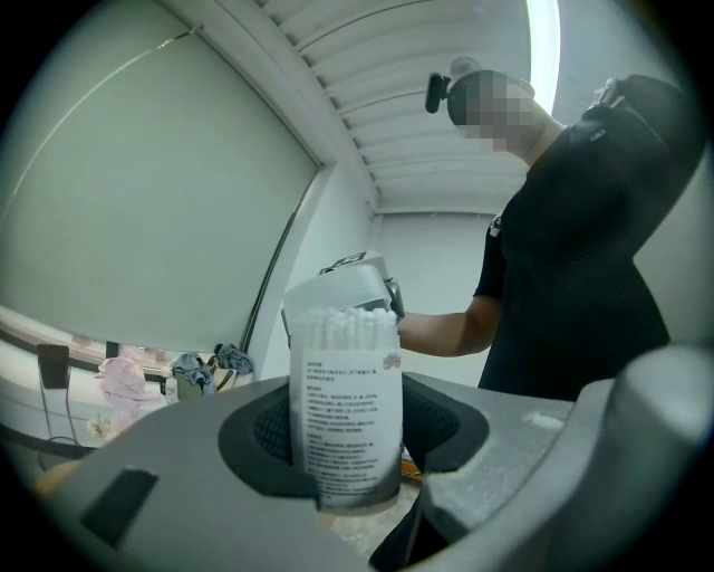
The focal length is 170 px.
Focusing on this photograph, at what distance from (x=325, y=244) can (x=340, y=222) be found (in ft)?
1.165

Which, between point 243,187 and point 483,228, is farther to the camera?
point 483,228

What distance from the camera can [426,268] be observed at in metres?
1.906

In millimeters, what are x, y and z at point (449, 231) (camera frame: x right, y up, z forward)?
(1171, 674, 1923)

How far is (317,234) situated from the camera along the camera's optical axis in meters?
1.462

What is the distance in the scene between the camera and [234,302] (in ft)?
3.676

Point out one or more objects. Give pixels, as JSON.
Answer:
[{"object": "container", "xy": [346, 413]}]

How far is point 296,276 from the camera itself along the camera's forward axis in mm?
1296

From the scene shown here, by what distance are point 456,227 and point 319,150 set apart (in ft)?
6.016

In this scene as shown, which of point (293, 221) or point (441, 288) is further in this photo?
point (441, 288)

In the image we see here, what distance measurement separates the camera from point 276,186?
4.194 feet

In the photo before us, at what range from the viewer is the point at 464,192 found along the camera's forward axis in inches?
68.74

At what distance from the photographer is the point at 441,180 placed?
1708 mm

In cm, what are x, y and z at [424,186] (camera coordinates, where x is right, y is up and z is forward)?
(86.7, 126.5, 188.2)

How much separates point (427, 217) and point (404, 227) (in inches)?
13.98

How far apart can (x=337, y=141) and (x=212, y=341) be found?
2.092 m

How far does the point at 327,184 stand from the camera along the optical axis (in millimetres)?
1489

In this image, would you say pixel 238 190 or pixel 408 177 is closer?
pixel 238 190
